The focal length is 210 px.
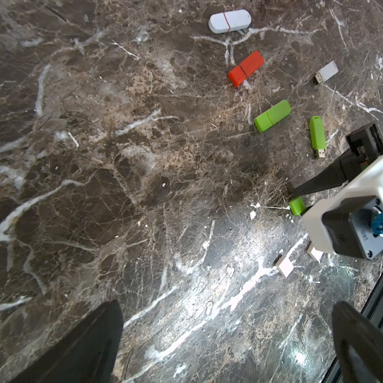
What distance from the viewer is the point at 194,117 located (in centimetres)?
22.9

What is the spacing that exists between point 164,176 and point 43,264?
11.2 centimetres

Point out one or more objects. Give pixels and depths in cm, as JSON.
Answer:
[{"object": "slim green USB drive", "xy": [318, 134], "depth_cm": 27.4}]

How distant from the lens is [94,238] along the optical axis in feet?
0.630

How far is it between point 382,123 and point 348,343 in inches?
16.80

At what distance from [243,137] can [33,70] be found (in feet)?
0.641

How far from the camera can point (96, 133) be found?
200mm

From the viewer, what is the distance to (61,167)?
7.49 inches

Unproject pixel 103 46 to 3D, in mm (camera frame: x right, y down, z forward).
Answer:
(-78, -124, 210)

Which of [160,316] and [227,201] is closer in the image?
[160,316]

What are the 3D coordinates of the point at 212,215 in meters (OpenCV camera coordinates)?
(0.024, 0.023, 0.226)

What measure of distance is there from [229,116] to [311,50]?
0.188 m

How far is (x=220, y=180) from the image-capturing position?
0.761 ft

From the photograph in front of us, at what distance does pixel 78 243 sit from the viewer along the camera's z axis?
0.618 ft

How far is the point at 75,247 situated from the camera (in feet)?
0.616

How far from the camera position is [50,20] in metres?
0.199

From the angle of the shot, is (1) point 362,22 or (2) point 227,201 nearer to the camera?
(2) point 227,201

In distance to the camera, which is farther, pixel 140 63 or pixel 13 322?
pixel 140 63
